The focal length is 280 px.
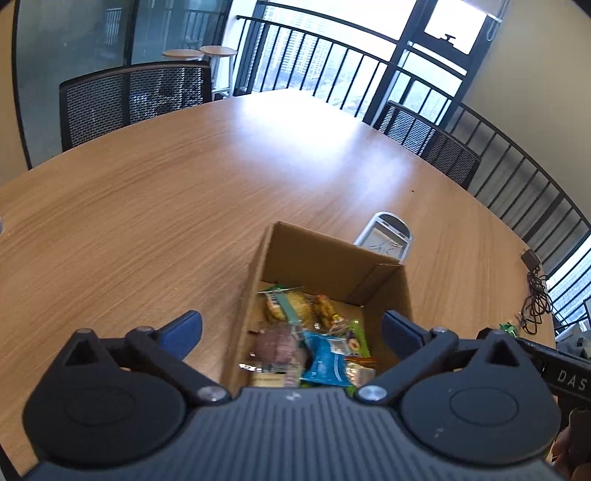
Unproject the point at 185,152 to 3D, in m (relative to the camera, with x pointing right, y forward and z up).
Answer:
(-0.208, 0.486, 0.185)

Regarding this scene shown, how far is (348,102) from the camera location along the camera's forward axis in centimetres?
168.0

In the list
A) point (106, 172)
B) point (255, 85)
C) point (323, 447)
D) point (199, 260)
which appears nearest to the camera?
point (323, 447)

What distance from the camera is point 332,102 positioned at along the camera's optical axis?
1.724 m

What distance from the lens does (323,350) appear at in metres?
0.243

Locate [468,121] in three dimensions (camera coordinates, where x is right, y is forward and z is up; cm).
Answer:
(104.4, 126.9, 74.6)

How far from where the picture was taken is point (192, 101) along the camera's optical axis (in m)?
0.695

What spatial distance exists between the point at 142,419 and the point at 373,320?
30.5 centimetres

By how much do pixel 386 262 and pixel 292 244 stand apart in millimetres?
105

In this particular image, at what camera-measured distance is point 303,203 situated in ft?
1.575

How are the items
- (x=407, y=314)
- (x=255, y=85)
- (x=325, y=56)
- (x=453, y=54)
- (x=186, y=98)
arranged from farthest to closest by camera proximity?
(x=255, y=85), (x=325, y=56), (x=453, y=54), (x=186, y=98), (x=407, y=314)

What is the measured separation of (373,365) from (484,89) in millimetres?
1776

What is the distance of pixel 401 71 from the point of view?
1.350 meters

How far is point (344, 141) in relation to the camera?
725mm

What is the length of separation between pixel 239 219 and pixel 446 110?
62.30 inches

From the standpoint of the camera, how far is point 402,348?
110mm

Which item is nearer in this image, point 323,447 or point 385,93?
point 323,447

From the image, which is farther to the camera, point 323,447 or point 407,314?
point 407,314

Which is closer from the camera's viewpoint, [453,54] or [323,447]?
[323,447]

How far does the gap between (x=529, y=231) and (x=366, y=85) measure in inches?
56.71

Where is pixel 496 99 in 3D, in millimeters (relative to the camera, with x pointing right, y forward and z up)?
(1235, 1143, 895)

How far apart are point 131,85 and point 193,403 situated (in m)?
0.803

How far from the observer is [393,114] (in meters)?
0.939
